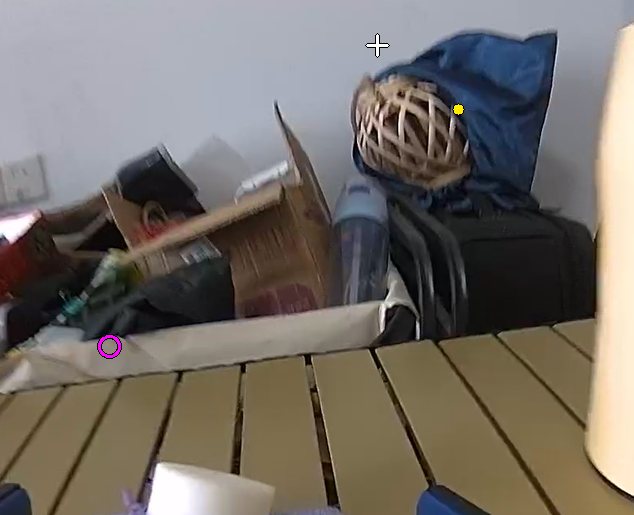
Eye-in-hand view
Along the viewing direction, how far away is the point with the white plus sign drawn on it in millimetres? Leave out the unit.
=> 1038
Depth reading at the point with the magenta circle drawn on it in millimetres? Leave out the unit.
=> 569
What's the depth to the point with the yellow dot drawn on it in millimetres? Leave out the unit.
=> 899
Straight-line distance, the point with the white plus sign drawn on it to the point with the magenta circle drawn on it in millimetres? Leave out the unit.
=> 747
